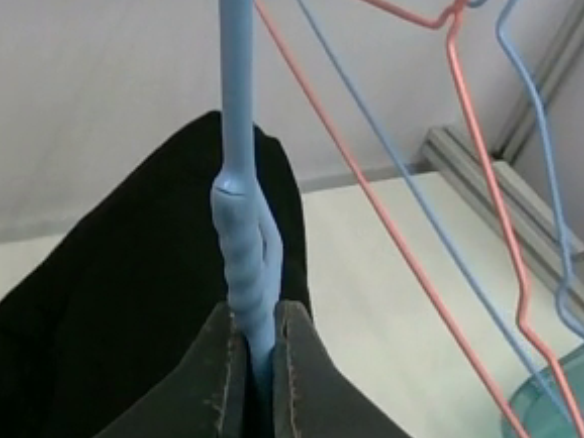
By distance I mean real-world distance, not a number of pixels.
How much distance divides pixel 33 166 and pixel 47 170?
0.053 ft

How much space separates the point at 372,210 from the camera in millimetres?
926

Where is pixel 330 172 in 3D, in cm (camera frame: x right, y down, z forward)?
(4.6, -5.6, 96.7)

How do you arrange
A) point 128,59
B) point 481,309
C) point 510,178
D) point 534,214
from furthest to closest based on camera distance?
1. point 510,178
2. point 534,214
3. point 481,309
4. point 128,59

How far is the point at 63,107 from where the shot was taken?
70.4cm

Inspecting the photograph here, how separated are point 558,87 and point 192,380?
1014mm

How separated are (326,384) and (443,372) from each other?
0.700 metres

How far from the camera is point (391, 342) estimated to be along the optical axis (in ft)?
2.582

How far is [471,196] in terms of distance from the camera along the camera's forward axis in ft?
3.222

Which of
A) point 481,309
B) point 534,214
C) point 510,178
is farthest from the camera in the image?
point 510,178

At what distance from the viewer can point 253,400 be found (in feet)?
0.341

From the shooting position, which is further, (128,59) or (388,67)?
(388,67)

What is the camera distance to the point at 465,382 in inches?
30.43

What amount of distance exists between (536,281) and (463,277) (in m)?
0.095

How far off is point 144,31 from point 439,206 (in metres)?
0.445

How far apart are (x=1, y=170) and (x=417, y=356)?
436mm

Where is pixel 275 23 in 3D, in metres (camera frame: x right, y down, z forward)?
(-0.016, -0.188, 0.759)

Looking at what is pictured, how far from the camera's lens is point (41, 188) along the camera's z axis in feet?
2.488

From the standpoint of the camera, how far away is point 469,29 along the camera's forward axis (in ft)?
2.972

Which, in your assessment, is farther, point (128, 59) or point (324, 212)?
point (324, 212)

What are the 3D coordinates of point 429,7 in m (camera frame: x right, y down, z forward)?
(0.146, -0.226, 0.848)

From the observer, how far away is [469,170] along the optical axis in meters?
0.986

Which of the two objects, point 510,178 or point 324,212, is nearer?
point 324,212
